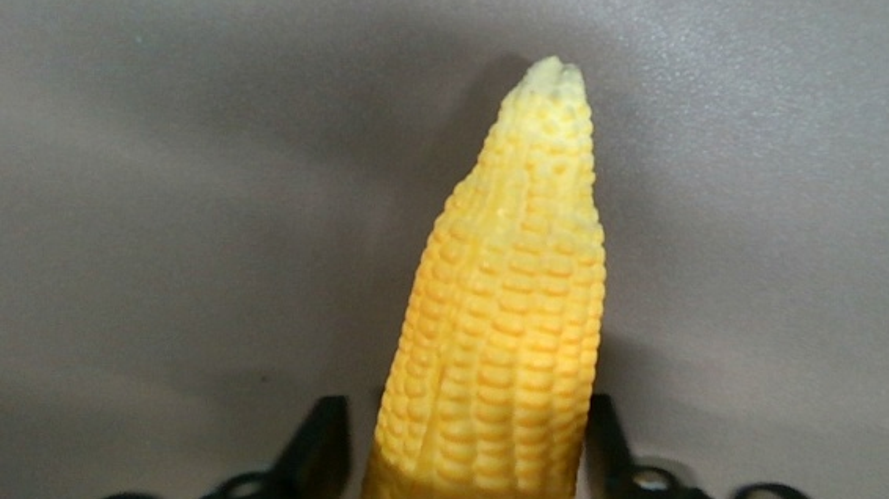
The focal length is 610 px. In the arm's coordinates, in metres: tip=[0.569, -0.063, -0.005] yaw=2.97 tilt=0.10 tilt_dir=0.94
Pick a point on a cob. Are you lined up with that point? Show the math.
Cob: pixel (511, 291)
Spot straight below the gripper: (466, 418)
Error right in the image ≈ 0.014 m
Error up in the image ≈ 0.052 m
Image right, in the arm's axes = (cos(yaw), sin(yaw)) = (cos(2.97), sin(2.97)) = (-0.985, 0.171)
Image up, in the arm's axes = (-sin(yaw), cos(yaw)) = (-0.171, -0.985)
Move = error right * image right + error up * image up = 0.014 * (-0.985, 0.171) + 0.052 * (-0.171, -0.985) = (-0.023, -0.049) m
New position = tip + move = (0.569, -0.063) + (-0.023, -0.049) = (0.546, -0.112) m
Length of the move = sqrt((-0.023)^2 + (-0.049)^2) = 0.054 m
Lined up (within 0.02 m)? 0.054 >= 0.02, so no
